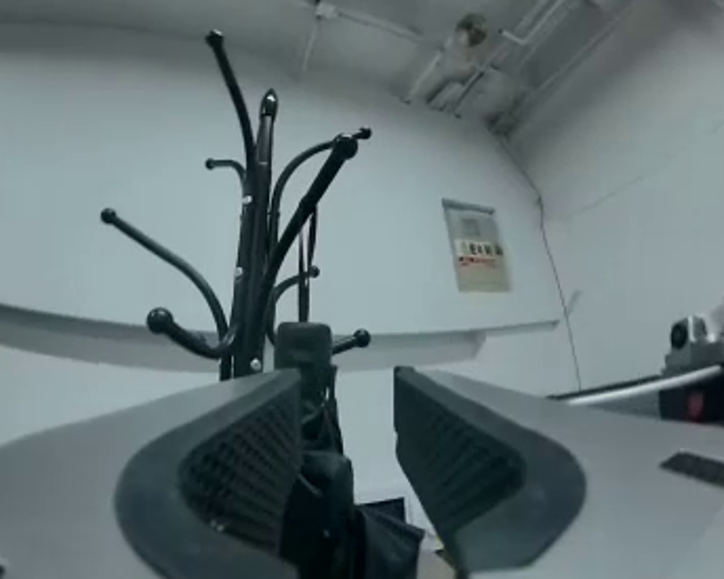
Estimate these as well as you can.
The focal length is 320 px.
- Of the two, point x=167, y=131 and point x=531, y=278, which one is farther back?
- Point x=531, y=278, by depth.
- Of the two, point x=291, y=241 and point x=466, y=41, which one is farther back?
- Point x=466, y=41, by depth.
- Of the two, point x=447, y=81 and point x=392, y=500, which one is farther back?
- Point x=447, y=81, by depth.
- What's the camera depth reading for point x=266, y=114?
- 16.5in from the camera.
